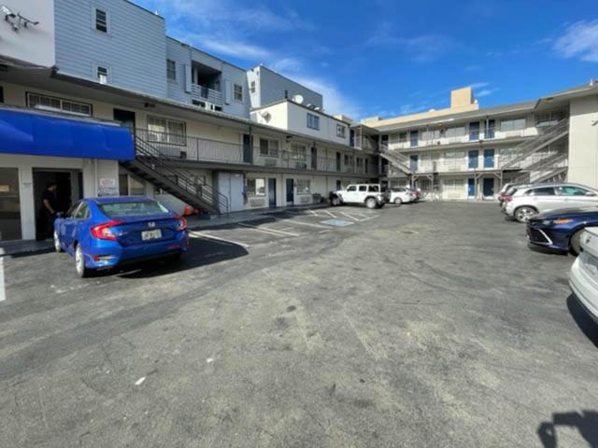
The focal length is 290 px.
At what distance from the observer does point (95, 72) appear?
663 inches

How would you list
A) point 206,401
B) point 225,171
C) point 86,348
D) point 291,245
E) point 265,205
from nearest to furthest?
point 206,401 < point 86,348 < point 291,245 < point 225,171 < point 265,205

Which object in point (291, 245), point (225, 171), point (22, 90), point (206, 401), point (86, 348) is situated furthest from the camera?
point (225, 171)

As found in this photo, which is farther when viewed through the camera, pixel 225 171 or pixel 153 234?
pixel 225 171

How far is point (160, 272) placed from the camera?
606 cm

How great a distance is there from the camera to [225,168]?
1655 centimetres

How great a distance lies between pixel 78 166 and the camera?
36.0 feet

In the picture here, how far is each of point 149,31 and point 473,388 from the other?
82.5ft

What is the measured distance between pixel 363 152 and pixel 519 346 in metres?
31.4

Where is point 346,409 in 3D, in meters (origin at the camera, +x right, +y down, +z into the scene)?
(0.37, 1.46, 2.26)

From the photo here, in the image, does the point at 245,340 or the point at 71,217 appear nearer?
the point at 245,340

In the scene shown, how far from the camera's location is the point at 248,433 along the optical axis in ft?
6.68

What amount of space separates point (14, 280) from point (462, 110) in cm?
4427

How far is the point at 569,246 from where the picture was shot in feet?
21.6

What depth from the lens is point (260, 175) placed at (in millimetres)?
20562

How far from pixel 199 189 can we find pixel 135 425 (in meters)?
13.4

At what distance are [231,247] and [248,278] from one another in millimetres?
3042

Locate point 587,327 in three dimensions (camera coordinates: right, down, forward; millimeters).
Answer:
(3528, 1264, 3512)

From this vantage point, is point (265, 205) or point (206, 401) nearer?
point (206, 401)

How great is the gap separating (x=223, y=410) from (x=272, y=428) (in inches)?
17.4

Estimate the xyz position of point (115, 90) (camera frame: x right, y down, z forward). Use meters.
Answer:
(-7.24, -5.29, 11.31)

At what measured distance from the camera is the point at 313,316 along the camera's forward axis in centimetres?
394

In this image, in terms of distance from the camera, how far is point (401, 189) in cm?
2720
